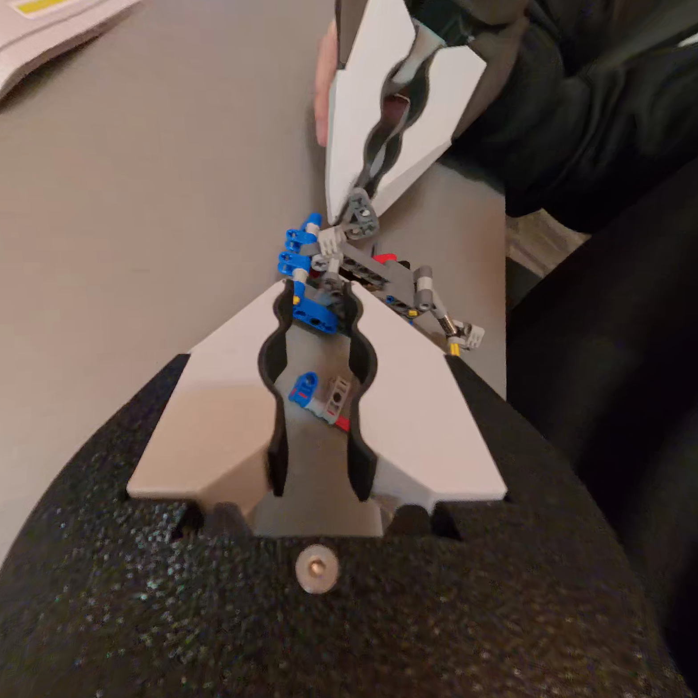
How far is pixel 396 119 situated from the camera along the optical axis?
0.726 feet

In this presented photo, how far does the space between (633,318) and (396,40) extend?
204 millimetres

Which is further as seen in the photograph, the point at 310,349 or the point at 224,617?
the point at 310,349

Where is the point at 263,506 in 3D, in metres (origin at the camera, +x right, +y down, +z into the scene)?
(-0.035, 0.063, 0.147)

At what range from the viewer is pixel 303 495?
0.157 meters

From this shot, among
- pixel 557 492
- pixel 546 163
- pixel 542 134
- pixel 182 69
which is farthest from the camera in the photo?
pixel 546 163

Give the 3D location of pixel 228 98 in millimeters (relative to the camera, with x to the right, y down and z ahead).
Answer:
(-73, -149, 196)

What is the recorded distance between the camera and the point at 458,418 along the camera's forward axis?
82 millimetres

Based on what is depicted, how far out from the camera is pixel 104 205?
0.461 ft

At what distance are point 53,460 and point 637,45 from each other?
3.604 feet

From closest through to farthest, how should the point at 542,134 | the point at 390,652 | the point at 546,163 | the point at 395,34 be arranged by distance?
the point at 390,652
the point at 395,34
the point at 542,134
the point at 546,163

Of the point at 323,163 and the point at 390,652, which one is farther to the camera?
the point at 323,163

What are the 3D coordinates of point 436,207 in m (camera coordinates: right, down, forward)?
(0.067, -0.114, 0.285)

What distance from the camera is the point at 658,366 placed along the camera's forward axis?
0.210 meters

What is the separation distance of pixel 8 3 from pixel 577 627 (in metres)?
0.265

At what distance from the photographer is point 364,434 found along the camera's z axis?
2.99 inches

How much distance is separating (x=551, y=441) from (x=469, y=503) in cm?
19.4

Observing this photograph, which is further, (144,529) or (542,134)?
(542,134)

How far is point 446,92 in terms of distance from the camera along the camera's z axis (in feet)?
0.538

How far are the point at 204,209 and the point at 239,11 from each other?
17.3cm

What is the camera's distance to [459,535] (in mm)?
62

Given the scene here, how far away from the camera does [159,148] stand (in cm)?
16.2

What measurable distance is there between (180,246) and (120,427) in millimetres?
109
